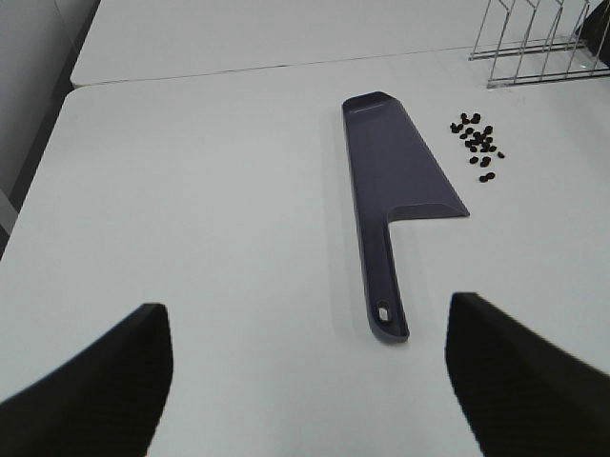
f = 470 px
The forward distance from the fingertips along the tool axis to the dustpan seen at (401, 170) is 371 millimetres.
